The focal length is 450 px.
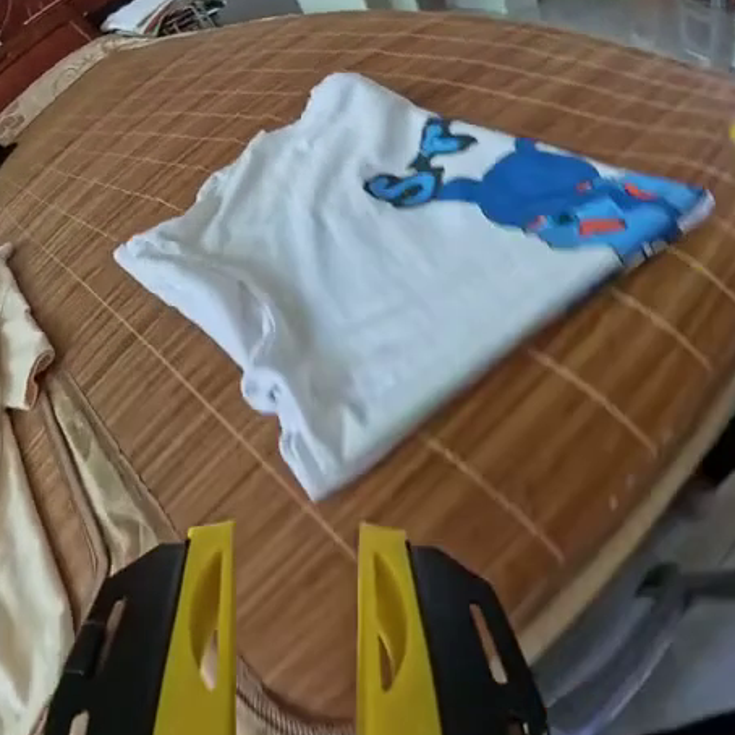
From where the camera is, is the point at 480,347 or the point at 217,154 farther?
the point at 217,154

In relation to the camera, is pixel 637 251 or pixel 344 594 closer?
pixel 344 594

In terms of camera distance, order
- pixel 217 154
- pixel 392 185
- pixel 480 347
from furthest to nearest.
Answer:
pixel 217 154 > pixel 392 185 > pixel 480 347

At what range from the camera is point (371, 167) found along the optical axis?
60.0 cm

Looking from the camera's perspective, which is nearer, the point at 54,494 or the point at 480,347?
the point at 480,347

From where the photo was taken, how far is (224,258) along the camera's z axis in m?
0.554

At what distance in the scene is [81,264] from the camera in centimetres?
73.1

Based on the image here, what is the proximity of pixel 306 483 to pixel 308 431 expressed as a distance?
1.94 inches

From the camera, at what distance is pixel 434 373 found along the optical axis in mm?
361

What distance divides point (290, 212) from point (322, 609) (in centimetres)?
47.9

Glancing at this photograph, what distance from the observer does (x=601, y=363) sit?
0.340 m

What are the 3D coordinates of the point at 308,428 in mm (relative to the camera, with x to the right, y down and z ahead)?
(-49, 49, 375)

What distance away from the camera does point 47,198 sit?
1046mm

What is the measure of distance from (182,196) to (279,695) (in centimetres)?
75.2

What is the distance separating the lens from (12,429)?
546mm

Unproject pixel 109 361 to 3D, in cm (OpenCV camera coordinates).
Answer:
(-33.2, -2.7, 55.0)

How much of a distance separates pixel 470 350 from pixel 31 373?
59.3cm

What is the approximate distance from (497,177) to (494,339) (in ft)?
0.802

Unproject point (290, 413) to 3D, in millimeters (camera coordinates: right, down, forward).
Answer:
(-66, 38, 394)

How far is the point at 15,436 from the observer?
538mm

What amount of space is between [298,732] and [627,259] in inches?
17.78

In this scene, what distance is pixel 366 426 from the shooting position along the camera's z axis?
35.1 cm

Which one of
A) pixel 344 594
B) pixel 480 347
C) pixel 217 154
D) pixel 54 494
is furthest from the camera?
pixel 217 154
